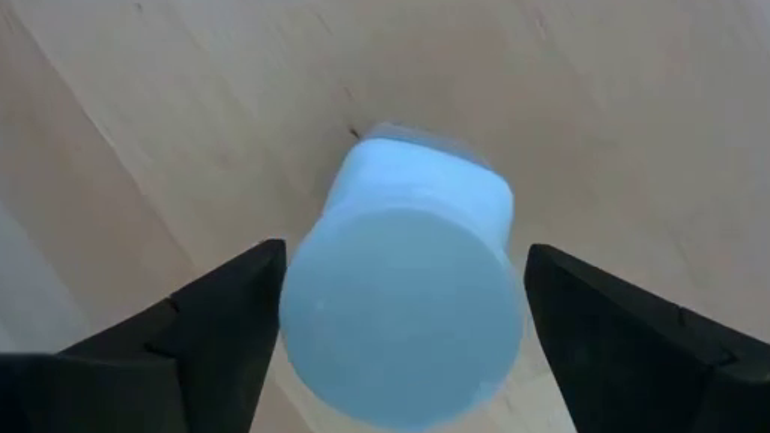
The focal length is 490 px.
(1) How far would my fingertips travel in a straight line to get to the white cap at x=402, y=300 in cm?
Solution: About 3.5 centimeters from the white cap at x=402, y=300.
